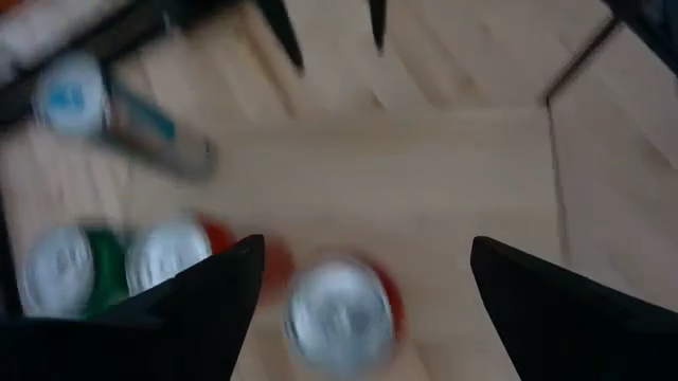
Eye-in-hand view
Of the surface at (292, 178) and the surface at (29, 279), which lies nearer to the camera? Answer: The surface at (29, 279)
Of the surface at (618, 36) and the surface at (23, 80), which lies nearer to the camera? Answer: The surface at (618, 36)
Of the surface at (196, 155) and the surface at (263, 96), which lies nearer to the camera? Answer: The surface at (196, 155)
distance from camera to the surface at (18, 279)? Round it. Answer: Approx. 41 centimeters
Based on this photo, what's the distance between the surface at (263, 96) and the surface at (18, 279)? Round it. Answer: Approx. 37 centimeters
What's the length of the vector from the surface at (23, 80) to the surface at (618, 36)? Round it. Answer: Approx. 71 centimeters
